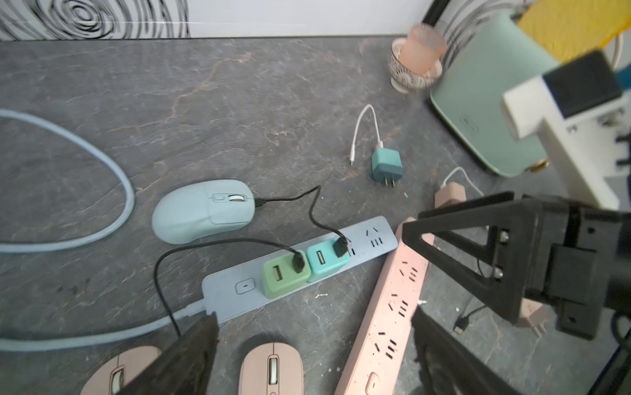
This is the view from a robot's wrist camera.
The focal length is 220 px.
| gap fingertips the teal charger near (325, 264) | 11 centimetres. |
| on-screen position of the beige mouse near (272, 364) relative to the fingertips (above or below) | Below. |
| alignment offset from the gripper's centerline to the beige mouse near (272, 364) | Left 4 centimetres, down 13 centimetres. |
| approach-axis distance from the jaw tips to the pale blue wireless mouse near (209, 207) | 15 centimetres. |
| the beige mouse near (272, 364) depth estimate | 20 centimetres. |
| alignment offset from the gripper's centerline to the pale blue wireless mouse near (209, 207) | Left 11 centimetres, down 3 centimetres. |
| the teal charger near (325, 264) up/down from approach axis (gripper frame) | Down 6 centimetres. |
